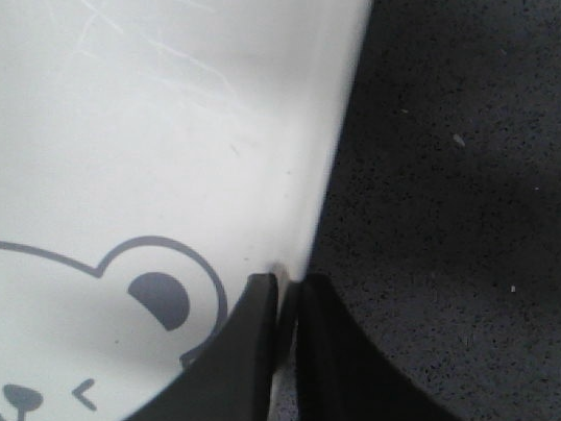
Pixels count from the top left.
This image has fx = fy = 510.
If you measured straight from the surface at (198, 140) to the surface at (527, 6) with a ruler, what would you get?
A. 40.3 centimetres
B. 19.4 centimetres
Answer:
B.
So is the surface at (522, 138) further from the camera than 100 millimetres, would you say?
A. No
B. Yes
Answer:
B.
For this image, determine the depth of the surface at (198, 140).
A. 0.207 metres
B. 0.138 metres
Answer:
B.
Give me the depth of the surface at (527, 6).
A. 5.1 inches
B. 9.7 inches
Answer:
B.
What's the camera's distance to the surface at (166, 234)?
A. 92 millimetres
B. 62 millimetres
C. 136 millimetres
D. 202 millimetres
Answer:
C.
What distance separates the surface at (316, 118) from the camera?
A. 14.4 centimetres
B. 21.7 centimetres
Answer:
A.
